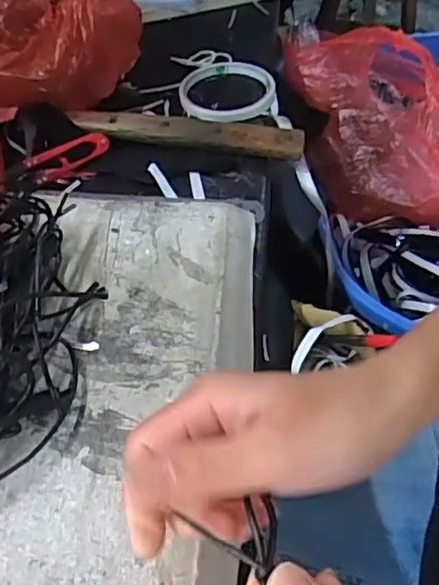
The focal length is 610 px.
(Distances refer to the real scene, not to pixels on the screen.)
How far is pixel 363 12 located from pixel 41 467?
1.799m

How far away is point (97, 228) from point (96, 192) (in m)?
0.067

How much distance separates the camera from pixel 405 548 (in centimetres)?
42.4

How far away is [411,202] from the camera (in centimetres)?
64.3

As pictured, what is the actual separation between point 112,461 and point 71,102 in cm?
30.1

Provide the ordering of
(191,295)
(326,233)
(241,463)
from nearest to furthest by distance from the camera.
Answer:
(241,463)
(191,295)
(326,233)

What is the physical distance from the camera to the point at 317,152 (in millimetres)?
688

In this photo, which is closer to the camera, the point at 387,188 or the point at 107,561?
the point at 107,561

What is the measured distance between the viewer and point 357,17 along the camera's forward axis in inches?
70.32

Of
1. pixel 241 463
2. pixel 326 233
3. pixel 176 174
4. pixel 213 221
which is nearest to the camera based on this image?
pixel 241 463

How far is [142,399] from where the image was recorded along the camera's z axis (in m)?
0.323

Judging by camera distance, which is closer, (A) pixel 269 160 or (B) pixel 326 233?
(A) pixel 269 160

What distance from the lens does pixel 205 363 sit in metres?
0.336

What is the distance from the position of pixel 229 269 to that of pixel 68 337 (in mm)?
108

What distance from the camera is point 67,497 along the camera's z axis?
0.290 metres

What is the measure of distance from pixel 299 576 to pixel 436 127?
0.518 meters

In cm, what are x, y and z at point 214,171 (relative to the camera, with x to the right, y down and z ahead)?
(-0.4, -9.7, 47.8)

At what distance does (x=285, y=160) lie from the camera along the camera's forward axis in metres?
0.489

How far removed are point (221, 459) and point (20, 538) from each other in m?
0.116

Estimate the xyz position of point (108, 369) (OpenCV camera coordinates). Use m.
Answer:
(-0.061, 0.042, 0.333)

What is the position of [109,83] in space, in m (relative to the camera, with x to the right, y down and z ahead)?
(-0.091, -0.173, 0.490)

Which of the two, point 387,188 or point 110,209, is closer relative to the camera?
point 110,209

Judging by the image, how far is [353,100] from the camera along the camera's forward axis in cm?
65.6
